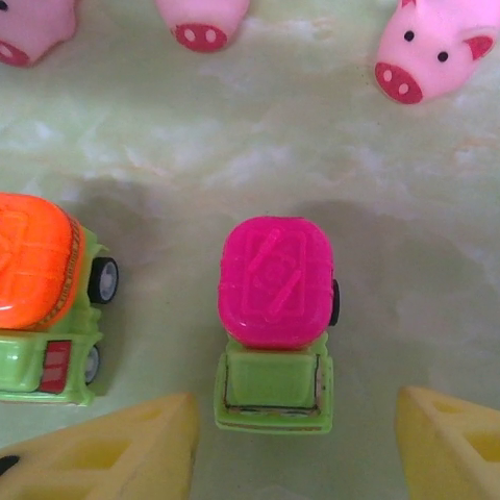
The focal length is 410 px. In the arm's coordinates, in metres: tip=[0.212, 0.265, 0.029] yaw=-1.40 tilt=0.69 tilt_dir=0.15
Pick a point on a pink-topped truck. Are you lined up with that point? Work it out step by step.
Pink-topped truck: pixel (275, 313)
Going straight down, the gripper lands at: (298, 409)
Gap right in the picture ≈ -0.004 m
Gap up in the picture ≈ 0.020 m
Picture right, in the arm's axes = (cos(yaw), sin(yaw)) = (cos(-1.40), sin(-1.40)) = (0.170, -0.985)
Picture up, in the arm's axes = (-sin(yaw), cos(yaw)) = (0.985, 0.170)
Move = gap right × picture right + gap up × picture up = -0.004 × (0.170, -0.985) + 0.020 × (0.985, 0.170) = (0.019, 0.007) m
Target = tip + move = (0.212, 0.265) + (0.019, 0.007) = (0.231, 0.272) m
Length of the move = √(0.019² + 0.007²) = 0.02025 m
Lined up (within 0.02 m)? 0.02025 ≥ 0.02, so no
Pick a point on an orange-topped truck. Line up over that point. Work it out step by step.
Orange-topped truck: pixel (22, 292)
Going straight down, the gripper lands at: (298, 409)
Gap right in the picture ≈ -0.057 m
Gap up in the picture ≈ 0.025 m
Picture right, in the arm's axes = (cos(yaw), sin(yaw)) = (cos(-1.40), sin(-1.40)) = (0.170, -0.985)
Picture up, in the arm's axes = (-sin(yaw), cos(yaw)) = (0.985, 0.170)
Move = gap right × picture right + gap up × picture up = -0.057 × (0.170, -0.985) + 0.025 × (0.985, 0.170) = (0.015, 0.060) m
Target = tip + move = (0.212, 0.265) + (0.015, 0.060) = (0.227, 0.325) m
Length of the move = √(0.015² + 0.060²) = 0.062 m
Already lined up (within 0.02 m)? 0.062 ≥ 0.02, so no
